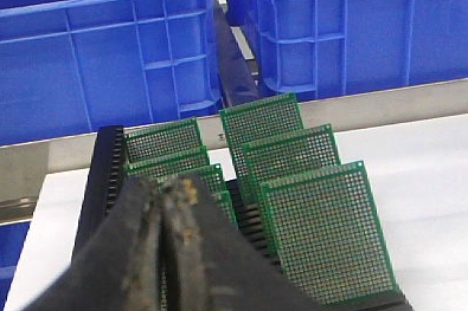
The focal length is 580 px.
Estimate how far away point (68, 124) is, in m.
0.605
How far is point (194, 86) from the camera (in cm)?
59.1
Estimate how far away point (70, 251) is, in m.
0.469
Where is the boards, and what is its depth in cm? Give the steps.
Location: (325, 226)
Edges: (307, 170), (342, 301)
Apparent size = sqrt((342 - 307)^2 + (301 - 170)^2) = 136 px
True size ≈ 7.5 cm
Depth = focal length * true size / apparent size = 580 * 7.5 / 136 = 32.0 cm
